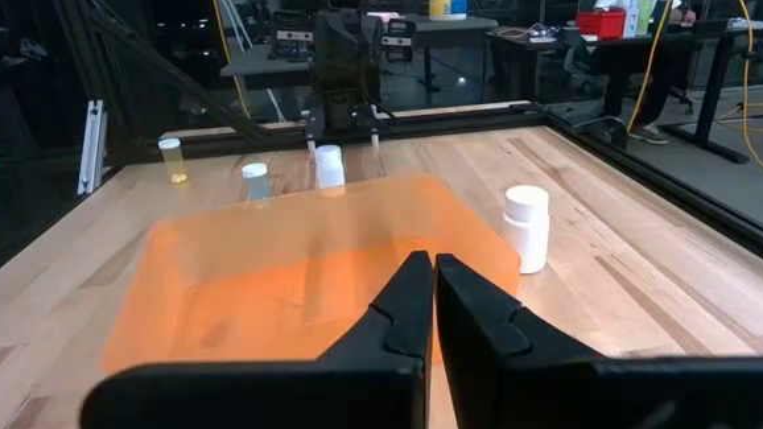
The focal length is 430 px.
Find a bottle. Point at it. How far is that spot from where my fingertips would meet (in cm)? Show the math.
Where the fingertips would meet: at (439, 269), depth ≈ 10.9 cm
Bottle: at (526, 229), depth ≈ 35.9 cm
Ahead = object depth − fingertip depth = 35.9 − 10.9 = 25.0 cm
Right of the fingertips ≈ 9.6 cm
Down from the fingertips ≈ 0.9 cm
Total distance = √(ahead² + right² + down²) = √(25.0² + 9.6² + 0.9²) = 26.8 cm
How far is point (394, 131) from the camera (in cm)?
75.2
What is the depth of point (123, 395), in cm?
3.6
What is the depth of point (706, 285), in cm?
34.9
